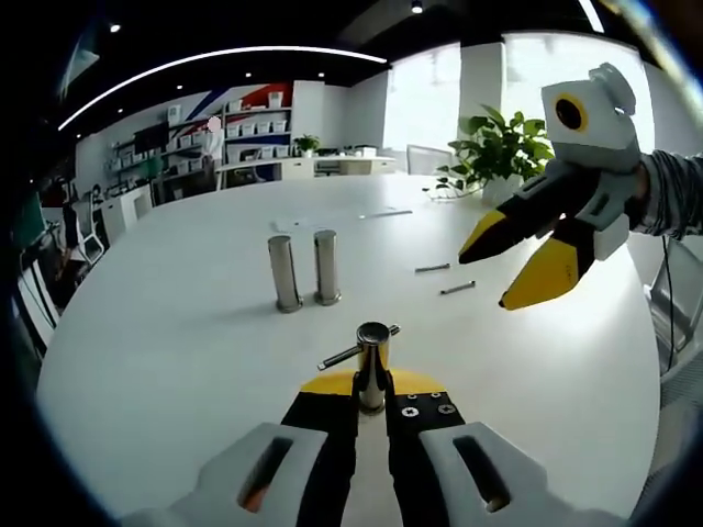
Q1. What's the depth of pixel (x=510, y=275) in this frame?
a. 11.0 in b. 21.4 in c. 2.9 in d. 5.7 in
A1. a.

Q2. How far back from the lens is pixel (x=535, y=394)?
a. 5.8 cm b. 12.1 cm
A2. b.

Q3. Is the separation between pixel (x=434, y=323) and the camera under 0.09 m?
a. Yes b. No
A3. b.

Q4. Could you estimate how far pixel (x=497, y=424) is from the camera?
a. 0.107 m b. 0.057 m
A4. a.

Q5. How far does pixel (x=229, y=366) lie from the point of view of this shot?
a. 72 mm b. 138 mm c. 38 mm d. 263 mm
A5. b.

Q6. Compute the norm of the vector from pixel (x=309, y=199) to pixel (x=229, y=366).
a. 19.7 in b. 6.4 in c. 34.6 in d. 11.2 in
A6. a.

